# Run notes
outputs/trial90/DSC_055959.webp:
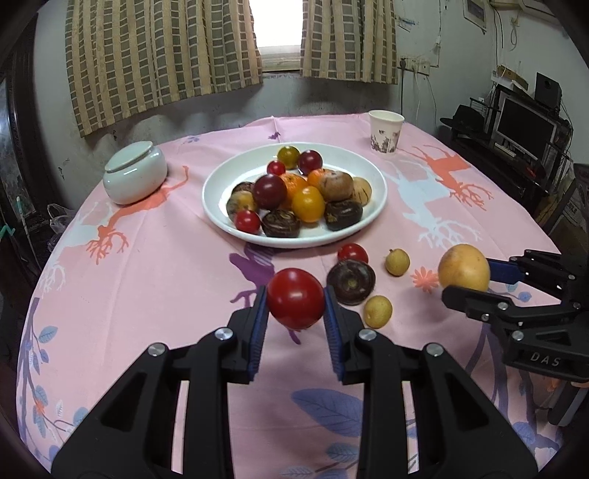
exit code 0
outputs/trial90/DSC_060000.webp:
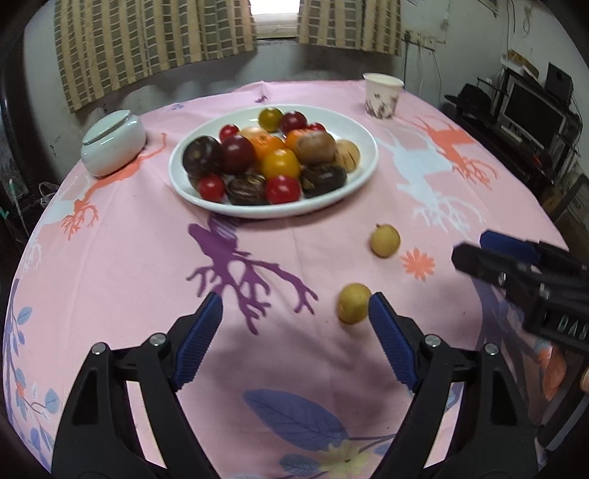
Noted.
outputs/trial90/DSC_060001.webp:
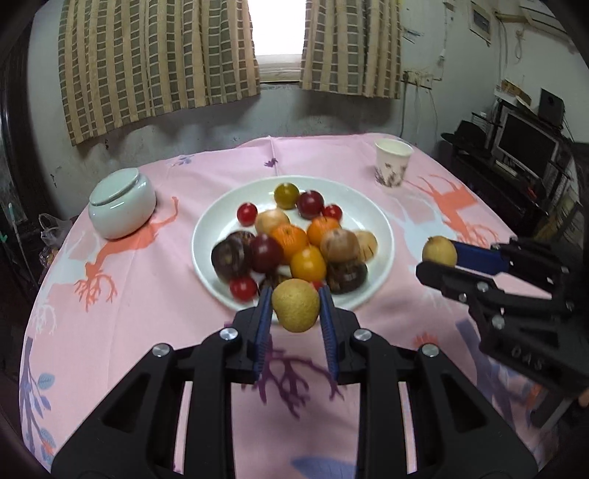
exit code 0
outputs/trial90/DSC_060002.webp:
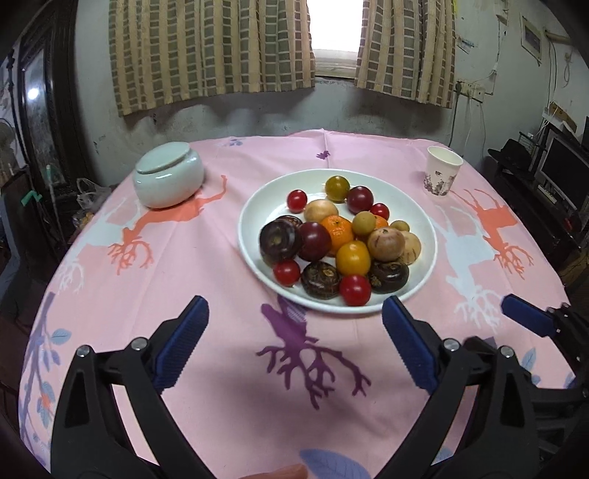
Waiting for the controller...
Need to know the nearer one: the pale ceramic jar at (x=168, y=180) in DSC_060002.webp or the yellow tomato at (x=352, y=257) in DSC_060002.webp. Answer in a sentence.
It's the yellow tomato.
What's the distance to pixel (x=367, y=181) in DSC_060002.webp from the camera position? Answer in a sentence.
Pixel (x=367, y=181) in DSC_060002.webp sits about 35.0 cm away.
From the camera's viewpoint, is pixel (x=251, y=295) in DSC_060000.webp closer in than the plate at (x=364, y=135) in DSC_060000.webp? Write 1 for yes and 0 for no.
1
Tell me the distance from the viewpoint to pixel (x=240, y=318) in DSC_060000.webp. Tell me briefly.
15.3 cm from the camera.
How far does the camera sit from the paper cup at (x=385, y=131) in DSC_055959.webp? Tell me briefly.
Roughly 37.1 cm from the viewpoint.
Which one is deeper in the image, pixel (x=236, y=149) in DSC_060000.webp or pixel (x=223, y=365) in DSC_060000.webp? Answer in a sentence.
My answer is pixel (x=236, y=149) in DSC_060000.webp.
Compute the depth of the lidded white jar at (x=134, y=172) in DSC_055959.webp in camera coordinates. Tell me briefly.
30.7 cm from the camera.
